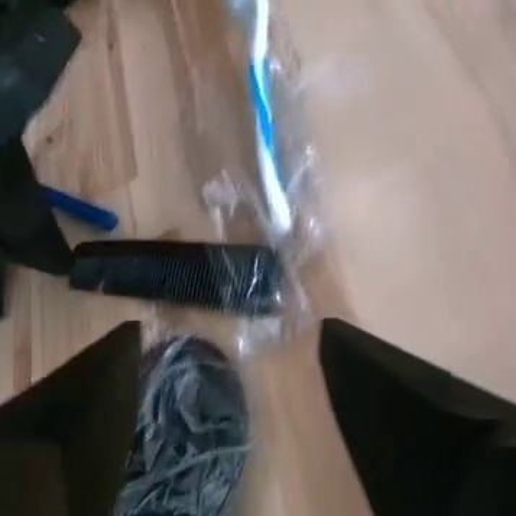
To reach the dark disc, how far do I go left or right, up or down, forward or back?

1.4 cm left, 5.8 cm down and 4.2 cm forward

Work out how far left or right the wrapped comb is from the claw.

2.1 cm left

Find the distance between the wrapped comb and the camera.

about 21.6 cm

